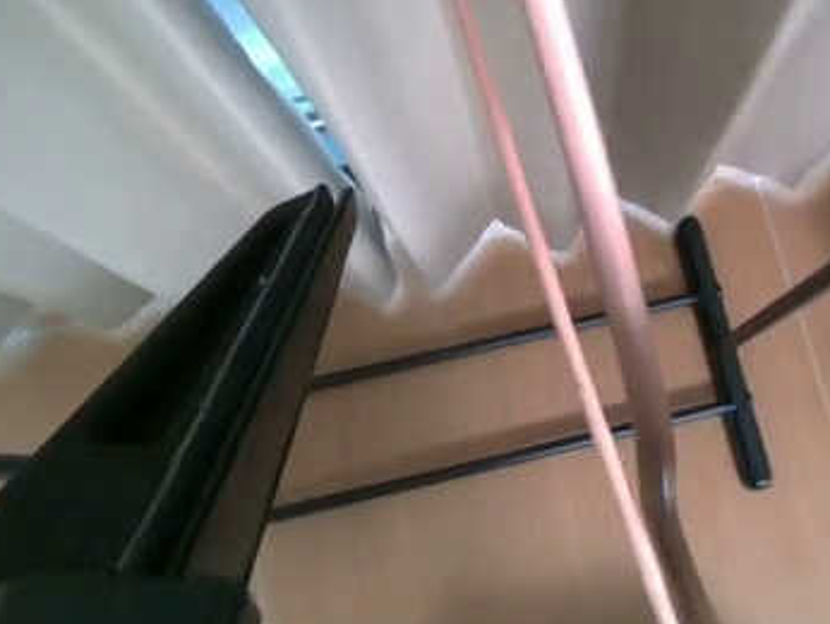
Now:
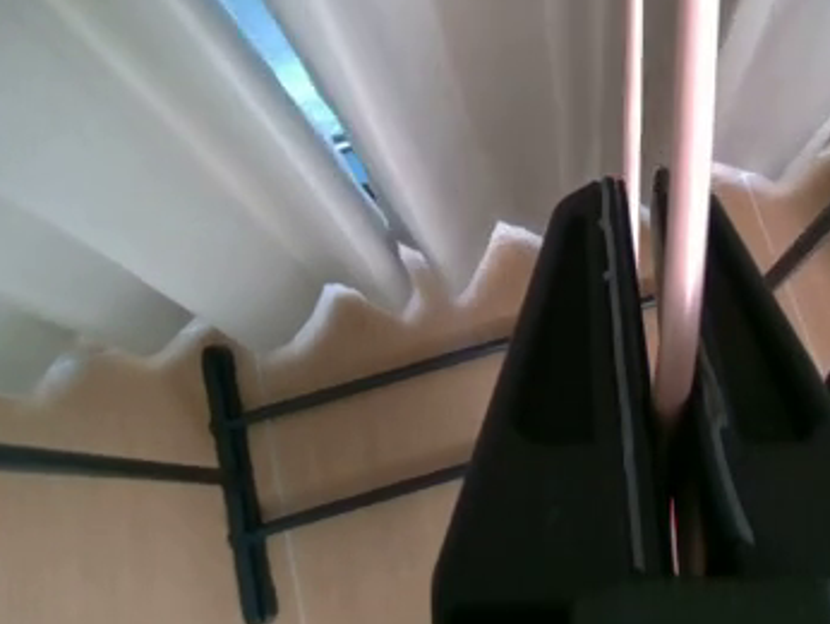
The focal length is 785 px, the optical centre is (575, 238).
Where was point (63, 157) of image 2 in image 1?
[7, 131]
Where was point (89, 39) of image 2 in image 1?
[36, 1]
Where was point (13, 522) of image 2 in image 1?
out of view
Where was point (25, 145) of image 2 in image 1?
out of view
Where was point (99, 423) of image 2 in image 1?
[58, 401]
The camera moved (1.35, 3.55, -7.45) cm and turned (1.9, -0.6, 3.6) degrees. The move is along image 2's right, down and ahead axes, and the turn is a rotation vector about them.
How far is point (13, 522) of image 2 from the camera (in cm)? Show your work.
Same point in image 1: out of view, so can't triangulate
Depth by eye ≈ 114.3 cm
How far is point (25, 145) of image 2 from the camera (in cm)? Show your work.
Same point in image 1: out of view, so can't triangulate
Depth by eye ≈ 61.6 cm
